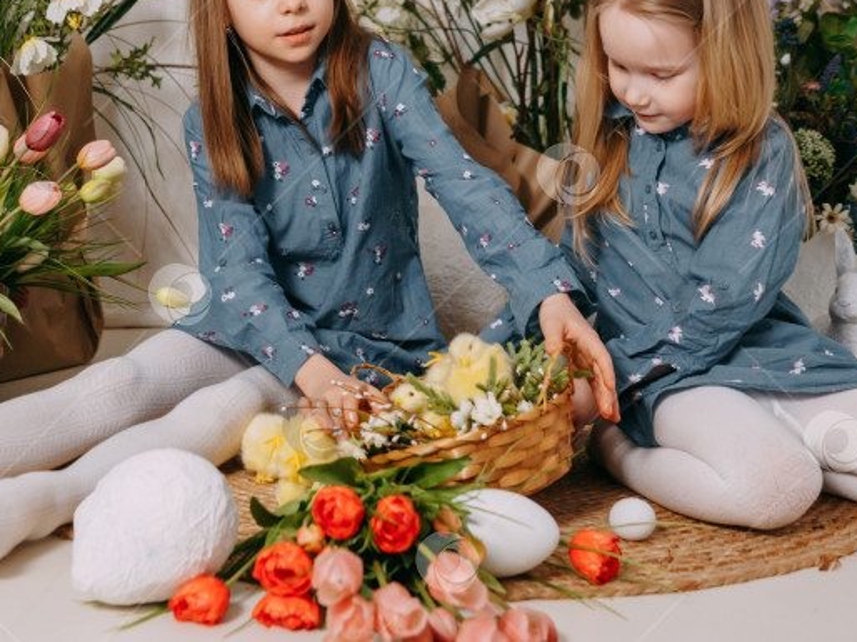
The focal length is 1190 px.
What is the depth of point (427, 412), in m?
1.112
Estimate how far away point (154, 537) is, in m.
1.030
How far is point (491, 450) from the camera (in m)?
1.093
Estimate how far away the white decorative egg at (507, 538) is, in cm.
103.6
